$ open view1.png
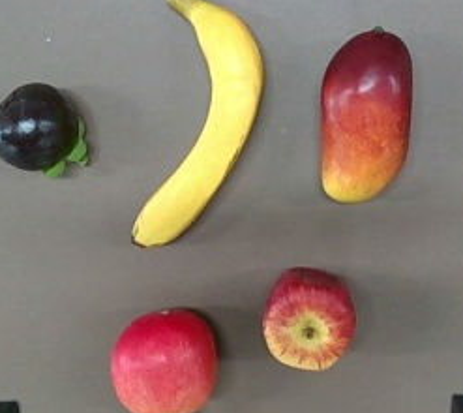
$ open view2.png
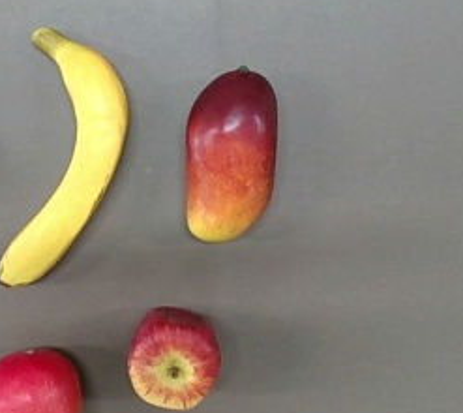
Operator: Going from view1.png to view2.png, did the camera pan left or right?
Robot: right
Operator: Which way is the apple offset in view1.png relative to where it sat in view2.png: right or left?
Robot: right
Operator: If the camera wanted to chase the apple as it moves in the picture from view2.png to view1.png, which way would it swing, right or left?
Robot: right
